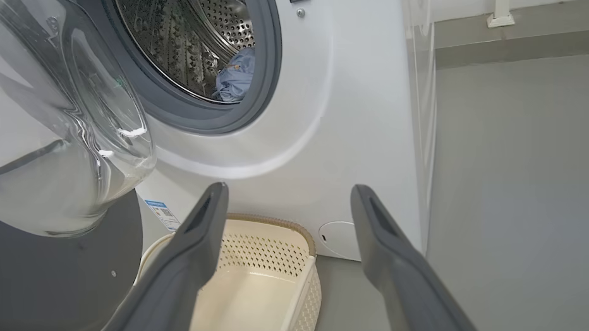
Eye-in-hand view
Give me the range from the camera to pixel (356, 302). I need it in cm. 50.9
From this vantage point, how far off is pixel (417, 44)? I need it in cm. 30.8
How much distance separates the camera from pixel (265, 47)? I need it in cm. 33.6
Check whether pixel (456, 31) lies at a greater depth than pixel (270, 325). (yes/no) Yes
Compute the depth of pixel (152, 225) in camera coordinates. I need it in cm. 80.7
